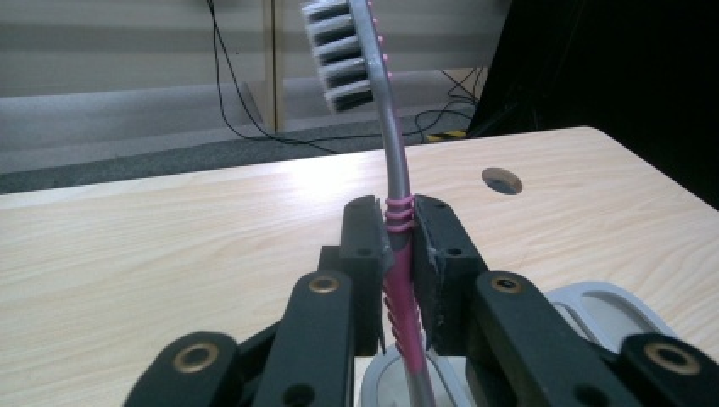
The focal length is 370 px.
Which is closer to the camera if you compare the spot at 38,116 and the toothbrush at 399,255?
=> the toothbrush at 399,255
The spot at 445,385 is how far from the camera?
=> 14.4 centimeters
What's the as-the-crow-flies distance from the spot at 445,385 to the toothbrush at 399,255?
=> 7.7 centimeters
Would you say the spot at 33,165 or the spot at 363,233 is farther from the camera?
=> the spot at 33,165
